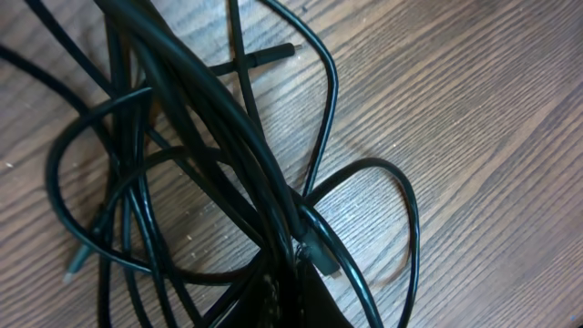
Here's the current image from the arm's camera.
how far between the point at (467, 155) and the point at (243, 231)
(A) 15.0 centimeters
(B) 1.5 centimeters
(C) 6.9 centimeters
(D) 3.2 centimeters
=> A
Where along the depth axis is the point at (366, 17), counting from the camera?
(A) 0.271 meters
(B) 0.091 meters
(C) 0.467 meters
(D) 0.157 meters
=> D
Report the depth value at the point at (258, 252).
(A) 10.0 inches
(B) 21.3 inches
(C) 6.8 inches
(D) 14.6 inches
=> C
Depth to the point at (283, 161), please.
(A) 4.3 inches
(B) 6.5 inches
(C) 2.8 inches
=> B
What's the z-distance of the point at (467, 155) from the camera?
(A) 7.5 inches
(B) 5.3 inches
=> A
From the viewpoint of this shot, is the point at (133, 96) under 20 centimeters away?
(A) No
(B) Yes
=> B
